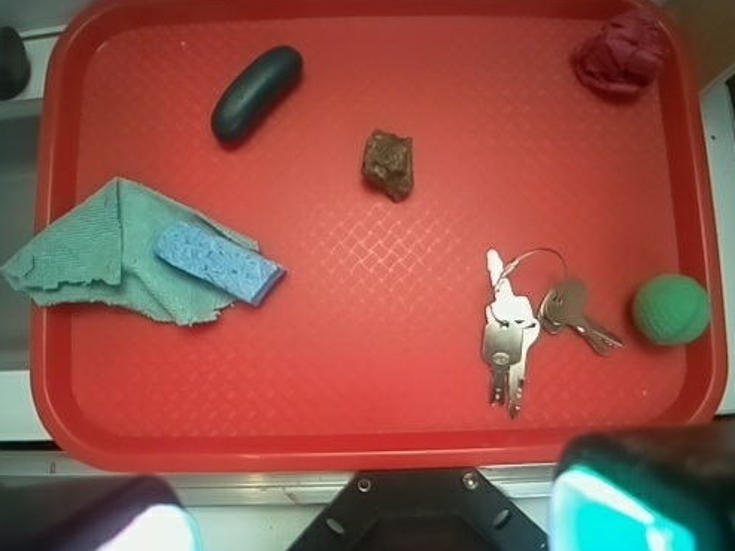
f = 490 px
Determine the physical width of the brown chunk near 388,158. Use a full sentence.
The brown chunk near 388,158 is roughly 2.8 centimeters across.
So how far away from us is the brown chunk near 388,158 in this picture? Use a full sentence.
The brown chunk near 388,158 appears at a camera distance of 28.1 centimeters.
